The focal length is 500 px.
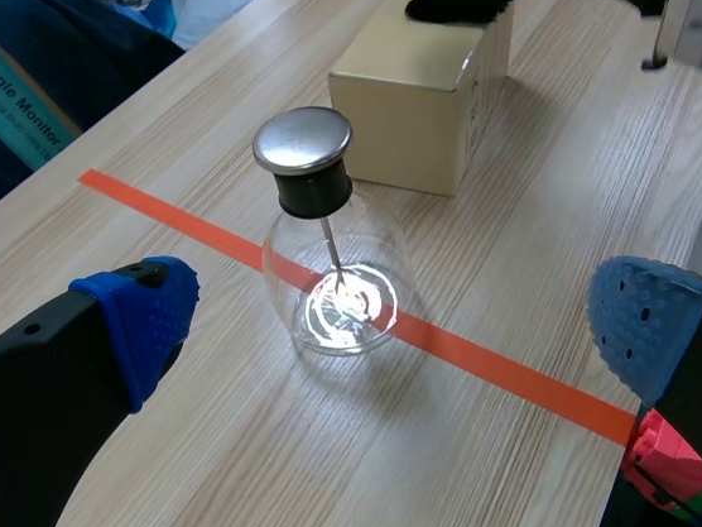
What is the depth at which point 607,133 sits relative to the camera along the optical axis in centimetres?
41.3

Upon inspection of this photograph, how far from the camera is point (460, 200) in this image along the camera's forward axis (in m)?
0.40

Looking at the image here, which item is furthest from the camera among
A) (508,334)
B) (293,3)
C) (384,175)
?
(293,3)

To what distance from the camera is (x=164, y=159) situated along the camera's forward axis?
0.50 m

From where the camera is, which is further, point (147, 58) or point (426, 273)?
point (147, 58)

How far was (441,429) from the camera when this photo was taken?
296mm

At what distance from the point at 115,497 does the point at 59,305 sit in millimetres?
282

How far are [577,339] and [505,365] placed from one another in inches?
1.94

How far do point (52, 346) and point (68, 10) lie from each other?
682mm

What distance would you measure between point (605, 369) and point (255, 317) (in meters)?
0.24

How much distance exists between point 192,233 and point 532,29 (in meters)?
0.41

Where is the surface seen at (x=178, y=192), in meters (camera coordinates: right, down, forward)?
(-0.162, -0.067, 0.468)

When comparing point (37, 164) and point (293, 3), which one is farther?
point (293, 3)

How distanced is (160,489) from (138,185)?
0.972 feet

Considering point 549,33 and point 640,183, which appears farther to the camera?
point 549,33

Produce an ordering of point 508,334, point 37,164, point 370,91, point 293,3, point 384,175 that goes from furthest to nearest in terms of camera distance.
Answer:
1. point 293,3
2. point 37,164
3. point 384,175
4. point 370,91
5. point 508,334

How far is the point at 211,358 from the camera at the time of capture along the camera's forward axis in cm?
35.4

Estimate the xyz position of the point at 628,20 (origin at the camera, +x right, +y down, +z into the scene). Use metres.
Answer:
(0.285, -0.250, 0.500)

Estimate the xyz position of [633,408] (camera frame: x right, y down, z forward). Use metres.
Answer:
(0.162, 0.084, 0.282)

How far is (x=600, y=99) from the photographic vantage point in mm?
440

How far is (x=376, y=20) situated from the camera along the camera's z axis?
0.39 m

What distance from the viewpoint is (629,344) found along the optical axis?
0.10 metres

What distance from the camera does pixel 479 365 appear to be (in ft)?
1.03
